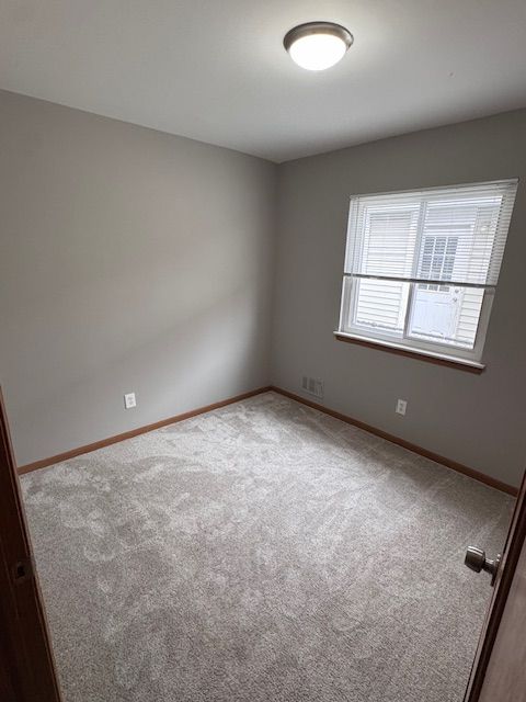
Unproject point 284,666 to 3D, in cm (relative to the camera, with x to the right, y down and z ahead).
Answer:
(8, 116, 130)

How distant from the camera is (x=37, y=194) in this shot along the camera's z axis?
2.13m

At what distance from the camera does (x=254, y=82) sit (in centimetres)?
180

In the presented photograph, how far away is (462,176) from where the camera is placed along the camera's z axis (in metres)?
2.28

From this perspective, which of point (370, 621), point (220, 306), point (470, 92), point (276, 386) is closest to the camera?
point (370, 621)

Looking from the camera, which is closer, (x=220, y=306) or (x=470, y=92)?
(x=470, y=92)

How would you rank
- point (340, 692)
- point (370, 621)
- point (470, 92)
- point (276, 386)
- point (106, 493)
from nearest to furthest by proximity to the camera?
1. point (340, 692)
2. point (370, 621)
3. point (470, 92)
4. point (106, 493)
5. point (276, 386)

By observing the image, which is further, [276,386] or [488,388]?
[276,386]

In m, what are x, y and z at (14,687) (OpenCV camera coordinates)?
(-0.43, 0.58, 0.61)

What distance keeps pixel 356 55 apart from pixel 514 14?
0.57 m

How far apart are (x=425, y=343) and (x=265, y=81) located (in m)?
1.98

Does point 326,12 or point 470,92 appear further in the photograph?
point 470,92

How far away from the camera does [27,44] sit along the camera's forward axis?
4.93ft

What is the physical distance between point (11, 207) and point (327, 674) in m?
2.74

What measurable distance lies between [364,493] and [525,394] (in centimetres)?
118

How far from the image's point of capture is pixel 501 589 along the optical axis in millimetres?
682

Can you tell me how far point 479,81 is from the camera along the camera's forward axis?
172cm

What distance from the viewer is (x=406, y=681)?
1267 millimetres

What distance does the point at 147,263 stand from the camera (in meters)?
2.69

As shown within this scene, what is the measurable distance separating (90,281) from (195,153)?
130 centimetres

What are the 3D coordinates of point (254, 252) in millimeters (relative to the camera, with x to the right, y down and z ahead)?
(-79, -945, 3402)

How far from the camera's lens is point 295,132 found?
2.50 metres

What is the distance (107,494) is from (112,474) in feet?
0.69
